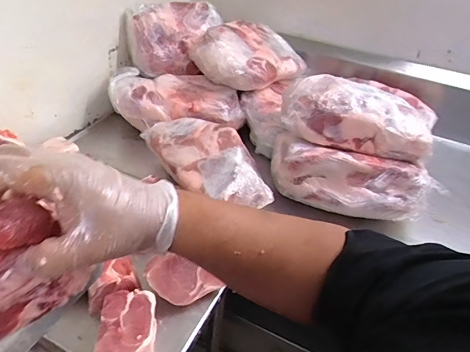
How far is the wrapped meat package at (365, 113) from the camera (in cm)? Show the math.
Opposite edges: (282, 99), (431, 134)
Physical span ≈ 37.3 cm
Span in pixels = √((431 − 282)² + (134 − 99)²) = 153 px
Focal length ≈ 400 px
Depth = focal length × physical span / span in pixels = 400 × 37.3 / 153 = 97.5 cm
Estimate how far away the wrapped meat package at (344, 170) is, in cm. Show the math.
Opposite edges: (270, 162), (427, 201)
Physical span ≈ 38.9 cm
Span in pixels = √((427 − 270)² + (201 − 162)²) = 162 px
Depth = focal length × physical span / span in pixels = 400 × 38.9 / 162 = 96.0 cm
